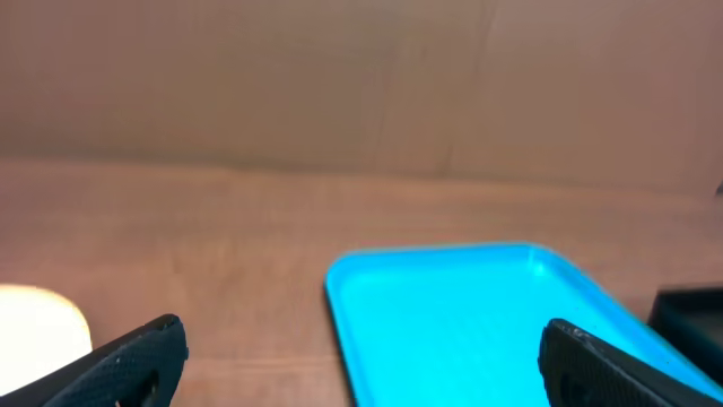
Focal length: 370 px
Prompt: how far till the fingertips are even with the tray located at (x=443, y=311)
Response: 0.209 meters along the approach axis.

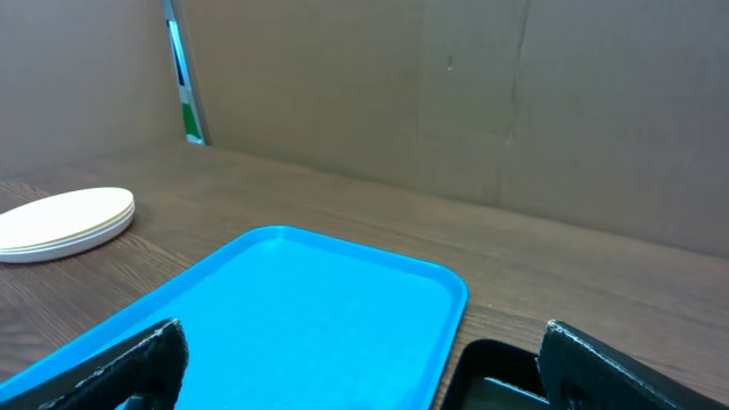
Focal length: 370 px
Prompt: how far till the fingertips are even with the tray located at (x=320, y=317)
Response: 0.222 meters along the approach axis.

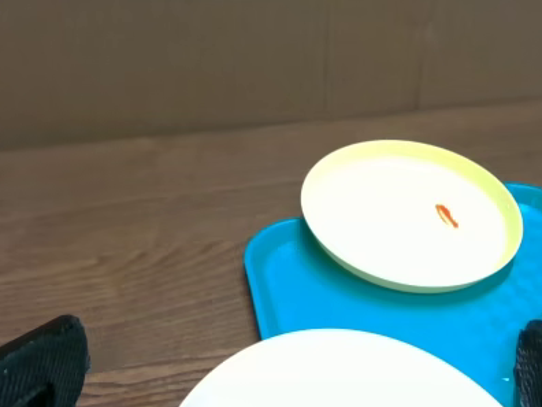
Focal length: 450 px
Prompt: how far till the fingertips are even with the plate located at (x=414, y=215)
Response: 0.273 meters along the approach axis.

